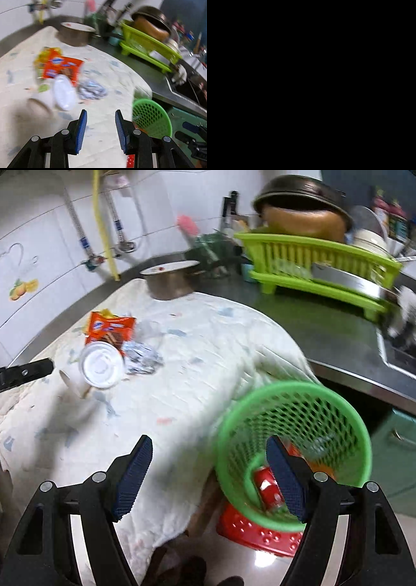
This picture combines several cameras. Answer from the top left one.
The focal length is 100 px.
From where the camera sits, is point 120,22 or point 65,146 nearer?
point 65,146

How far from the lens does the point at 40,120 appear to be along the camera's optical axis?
209 mm

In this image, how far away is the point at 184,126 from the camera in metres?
0.20

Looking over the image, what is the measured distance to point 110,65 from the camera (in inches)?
17.57

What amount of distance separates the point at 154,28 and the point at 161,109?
42.4 cm

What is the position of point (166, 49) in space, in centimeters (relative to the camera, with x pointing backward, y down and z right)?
(-48.6, -19.8, 36.5)

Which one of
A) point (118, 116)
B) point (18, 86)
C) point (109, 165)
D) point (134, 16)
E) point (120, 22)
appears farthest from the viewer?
point (120, 22)

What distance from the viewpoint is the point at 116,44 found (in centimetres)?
63.3

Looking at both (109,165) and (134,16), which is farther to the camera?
(134,16)

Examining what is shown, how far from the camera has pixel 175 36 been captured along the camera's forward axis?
1.743 feet

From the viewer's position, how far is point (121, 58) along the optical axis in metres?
0.55

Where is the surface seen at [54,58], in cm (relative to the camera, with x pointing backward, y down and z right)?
(-24.2, -6.7, -12.7)

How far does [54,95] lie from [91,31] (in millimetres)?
376

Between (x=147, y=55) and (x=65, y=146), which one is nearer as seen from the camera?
(x=65, y=146)

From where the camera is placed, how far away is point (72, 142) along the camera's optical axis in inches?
2.67

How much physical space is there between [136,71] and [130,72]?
67mm

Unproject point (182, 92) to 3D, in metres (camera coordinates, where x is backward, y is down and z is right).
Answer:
(-0.546, 0.053, 0.540)

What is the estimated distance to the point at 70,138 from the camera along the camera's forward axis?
71mm

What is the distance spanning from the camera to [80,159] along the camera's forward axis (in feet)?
0.59

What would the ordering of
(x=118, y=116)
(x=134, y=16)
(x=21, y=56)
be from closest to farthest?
(x=118, y=116) < (x=21, y=56) < (x=134, y=16)

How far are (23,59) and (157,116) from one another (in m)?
0.71

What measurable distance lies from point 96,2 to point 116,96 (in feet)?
2.45

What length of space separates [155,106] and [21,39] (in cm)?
72.1
